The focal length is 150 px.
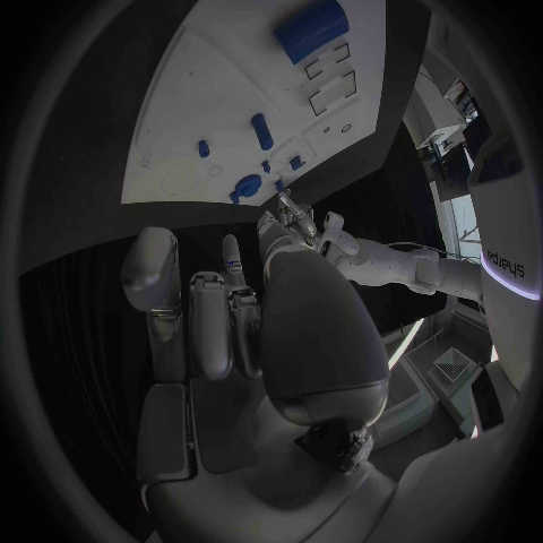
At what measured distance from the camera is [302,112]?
0.176 m

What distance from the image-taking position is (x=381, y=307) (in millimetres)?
1043

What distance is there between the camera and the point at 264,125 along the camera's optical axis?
0.150 meters

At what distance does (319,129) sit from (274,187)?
197mm

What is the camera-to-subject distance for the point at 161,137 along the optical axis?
11.5 cm

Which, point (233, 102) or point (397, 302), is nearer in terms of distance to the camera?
point (233, 102)

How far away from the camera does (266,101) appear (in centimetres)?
13.4

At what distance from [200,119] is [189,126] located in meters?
0.014

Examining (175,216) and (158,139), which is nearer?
(158,139)

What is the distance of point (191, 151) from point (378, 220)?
1.336 metres

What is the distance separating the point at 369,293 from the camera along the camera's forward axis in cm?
105.0

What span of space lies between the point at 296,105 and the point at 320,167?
0.255 metres

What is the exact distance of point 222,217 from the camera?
44.7 centimetres

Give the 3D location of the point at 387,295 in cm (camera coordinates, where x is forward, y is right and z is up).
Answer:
(102.4, 98.9, -16.6)

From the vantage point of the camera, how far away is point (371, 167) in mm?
504

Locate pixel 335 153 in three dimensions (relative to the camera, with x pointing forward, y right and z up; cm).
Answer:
(32.1, 17.2, 24.0)

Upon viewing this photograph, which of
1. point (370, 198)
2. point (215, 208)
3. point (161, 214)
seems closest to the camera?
point (161, 214)

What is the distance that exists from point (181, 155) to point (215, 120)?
0.068 metres

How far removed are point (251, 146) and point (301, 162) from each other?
15.0 centimetres

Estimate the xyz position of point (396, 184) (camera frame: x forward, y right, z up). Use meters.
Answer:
(0.951, 1.107, 0.594)

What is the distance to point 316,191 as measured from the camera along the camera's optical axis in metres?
0.579

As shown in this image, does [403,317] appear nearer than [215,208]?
No

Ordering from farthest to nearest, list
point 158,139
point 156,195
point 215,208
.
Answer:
point 215,208 → point 156,195 → point 158,139
